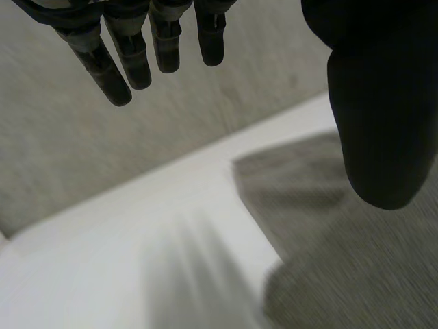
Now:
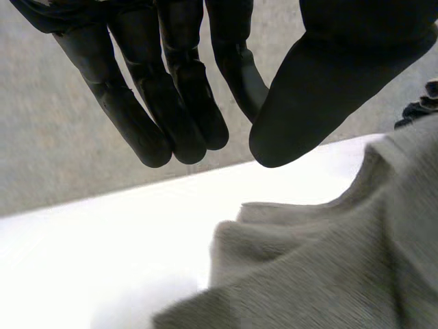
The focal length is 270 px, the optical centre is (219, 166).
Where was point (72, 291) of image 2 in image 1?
[160, 257]
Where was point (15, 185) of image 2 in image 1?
[73, 176]
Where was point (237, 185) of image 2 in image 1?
[279, 137]
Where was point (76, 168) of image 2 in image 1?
[122, 150]
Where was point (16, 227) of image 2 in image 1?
[85, 213]
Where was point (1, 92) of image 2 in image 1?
[40, 91]
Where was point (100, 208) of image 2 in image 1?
[155, 183]
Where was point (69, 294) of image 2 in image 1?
[158, 259]
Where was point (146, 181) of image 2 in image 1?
[188, 150]
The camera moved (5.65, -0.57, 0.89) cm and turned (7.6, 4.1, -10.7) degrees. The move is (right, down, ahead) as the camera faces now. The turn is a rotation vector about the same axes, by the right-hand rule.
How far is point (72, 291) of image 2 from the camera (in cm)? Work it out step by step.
Same point in image 1: (160, 257)
Lens distortion: small
With the camera's turn undone = (160, 257) rotated by (-7.6, -4.1, 10.7) degrees = (115, 286)
Shift in x = 115 - 72 = 43 px
Pixels from centre = 115 - 219 = -104 px
Depth = (focal length * move right - pixels from centre * move ahead) / shift = (270 * 5.65 - (-104) * 0.89) / 43 = (1525.5 - (-92.56)) / 43 = 1618.06 / 43 = 37.6 cm
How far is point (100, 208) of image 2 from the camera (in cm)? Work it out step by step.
Same point in image 1: (155, 183)
Lens distortion: small
With the camera's turn undone = (155, 183) rotated by (-7.6, -4.1, 10.7) degrees = (128, 205)
Shift in x = 128 - 100 = 28 px
Pixels from centre = 128 - 219 = -91 px
Depth = (focal length * move right - pixels from centre * move ahead) / shift = (270 * 5.65 - (-91) * 0.89) / 28 = (1525.5 - (-80.99)) / 28 = 1606.49 / 28 = 57.4 cm
